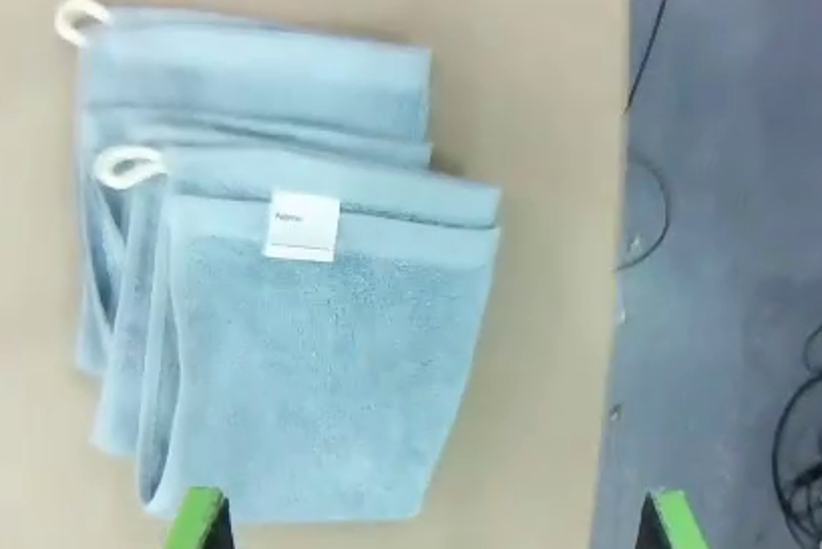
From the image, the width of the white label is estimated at 3 cm.
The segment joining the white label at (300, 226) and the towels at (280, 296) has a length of 4 cm.
